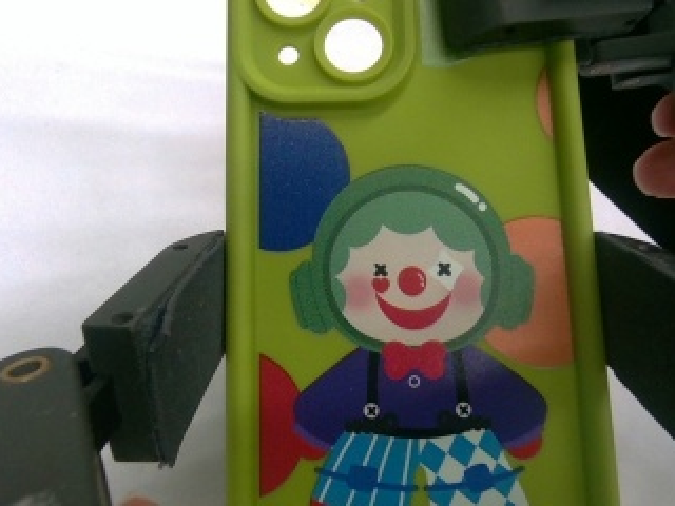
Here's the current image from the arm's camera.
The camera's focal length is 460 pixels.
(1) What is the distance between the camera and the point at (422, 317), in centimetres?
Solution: Roughly 8.5 centimetres.
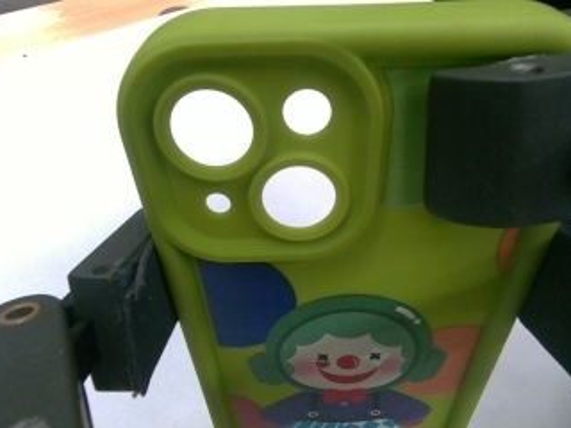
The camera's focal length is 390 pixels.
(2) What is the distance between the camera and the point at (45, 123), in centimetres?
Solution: Roughly 26.6 centimetres.
